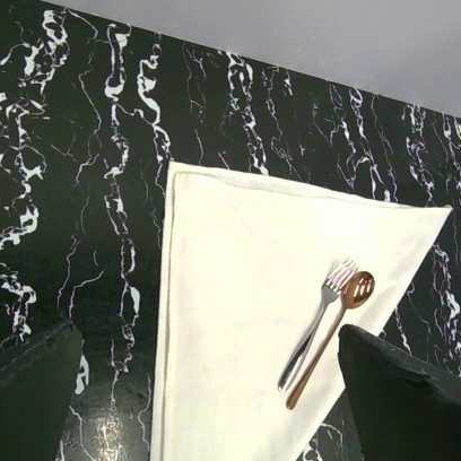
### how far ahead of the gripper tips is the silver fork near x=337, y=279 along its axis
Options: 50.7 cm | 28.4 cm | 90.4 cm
28.4 cm

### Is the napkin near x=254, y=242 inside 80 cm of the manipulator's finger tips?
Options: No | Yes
Yes

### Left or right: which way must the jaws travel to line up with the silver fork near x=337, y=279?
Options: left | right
right

